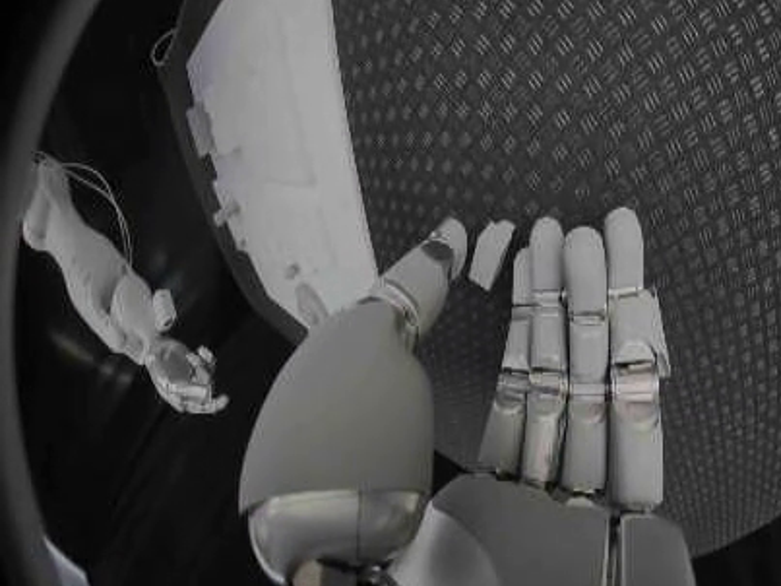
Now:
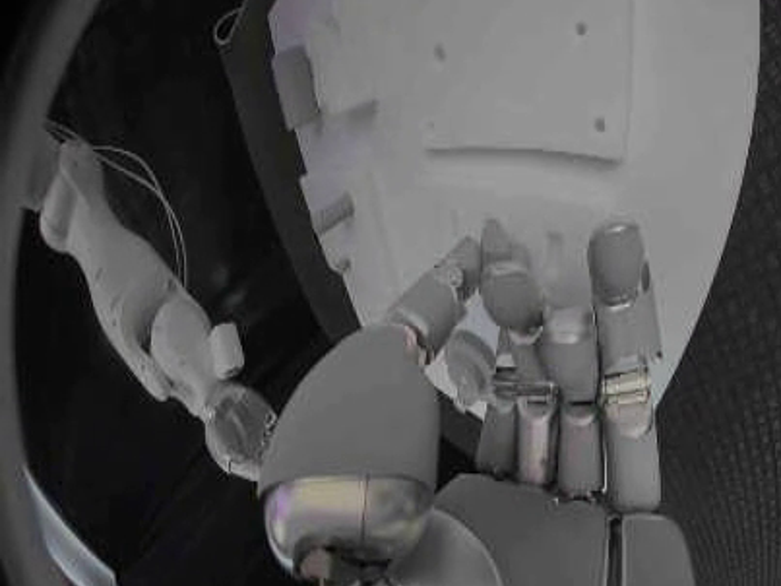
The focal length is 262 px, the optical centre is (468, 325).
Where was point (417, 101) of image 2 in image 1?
[253, 154]
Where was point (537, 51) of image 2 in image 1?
[278, 136]
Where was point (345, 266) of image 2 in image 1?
[243, 242]
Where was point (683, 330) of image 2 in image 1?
[371, 265]
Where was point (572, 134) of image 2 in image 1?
[295, 174]
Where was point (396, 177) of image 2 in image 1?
[256, 191]
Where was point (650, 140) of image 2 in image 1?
[322, 168]
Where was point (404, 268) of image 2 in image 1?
[270, 246]
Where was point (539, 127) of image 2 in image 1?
[286, 171]
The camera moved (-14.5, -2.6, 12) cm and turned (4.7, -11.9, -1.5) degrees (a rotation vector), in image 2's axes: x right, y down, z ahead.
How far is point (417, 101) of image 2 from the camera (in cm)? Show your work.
Match in image 1: (253, 154)
Lens distortion: too large to triangulate
Depth by eye ≈ 12.9 cm
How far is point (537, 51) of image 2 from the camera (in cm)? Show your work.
Match in image 1: (278, 136)
Lens distortion: too large to triangulate
Depth by eye ≈ 8.1 cm
